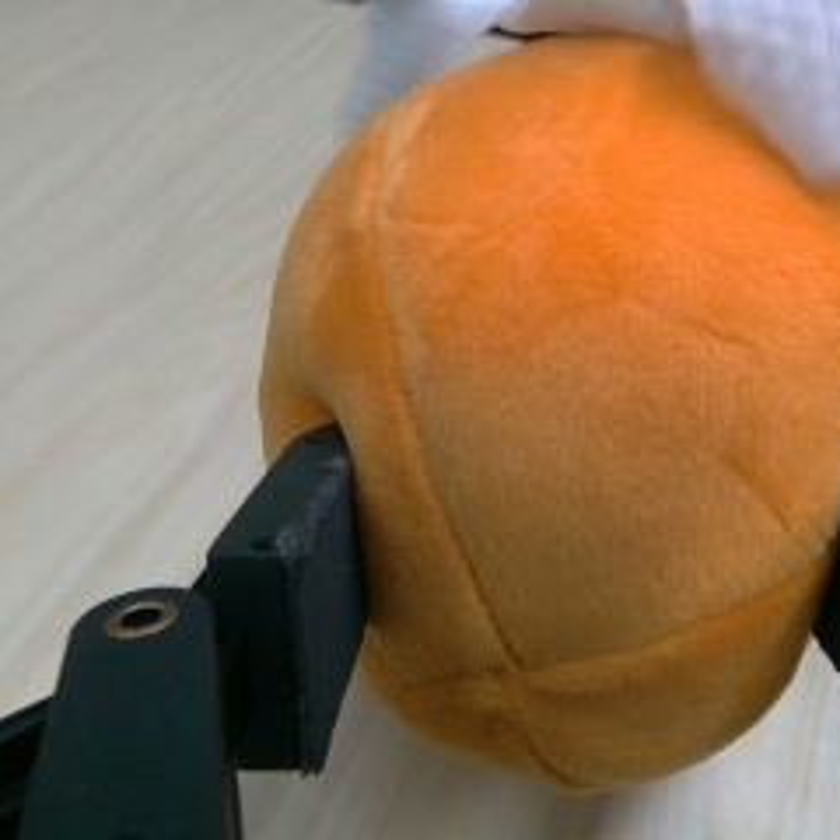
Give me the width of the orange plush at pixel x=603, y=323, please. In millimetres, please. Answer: roughly 71 mm
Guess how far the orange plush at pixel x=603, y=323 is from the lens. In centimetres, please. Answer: roughly 7.6 cm
